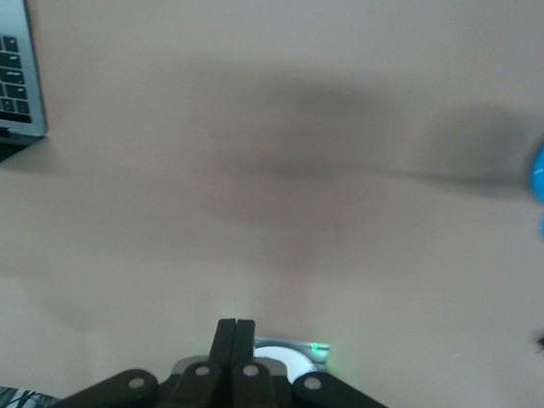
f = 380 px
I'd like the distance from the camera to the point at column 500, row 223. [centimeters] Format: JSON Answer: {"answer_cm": 52.7}
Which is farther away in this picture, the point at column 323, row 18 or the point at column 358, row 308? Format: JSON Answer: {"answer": "point at column 358, row 308"}
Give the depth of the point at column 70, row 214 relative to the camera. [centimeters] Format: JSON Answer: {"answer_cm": 55.1}
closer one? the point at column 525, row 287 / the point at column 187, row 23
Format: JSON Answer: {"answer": "point at column 187, row 23"}
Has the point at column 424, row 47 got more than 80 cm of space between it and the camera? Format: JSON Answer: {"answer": false}
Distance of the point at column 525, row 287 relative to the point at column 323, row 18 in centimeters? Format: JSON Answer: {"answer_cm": 50.0}
